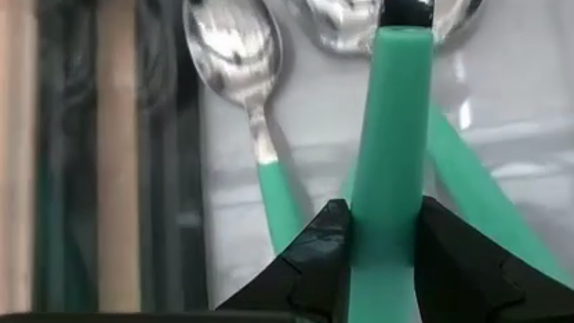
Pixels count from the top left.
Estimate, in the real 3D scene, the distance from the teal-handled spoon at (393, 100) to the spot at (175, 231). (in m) 0.126 m
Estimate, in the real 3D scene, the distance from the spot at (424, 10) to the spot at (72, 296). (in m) 0.187 m
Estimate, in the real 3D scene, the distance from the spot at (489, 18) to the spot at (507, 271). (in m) 0.133 m
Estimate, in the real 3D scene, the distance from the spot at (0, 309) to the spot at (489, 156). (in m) 0.230 m
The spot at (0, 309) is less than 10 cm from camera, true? No
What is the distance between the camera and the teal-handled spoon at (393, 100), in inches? 3.4 in
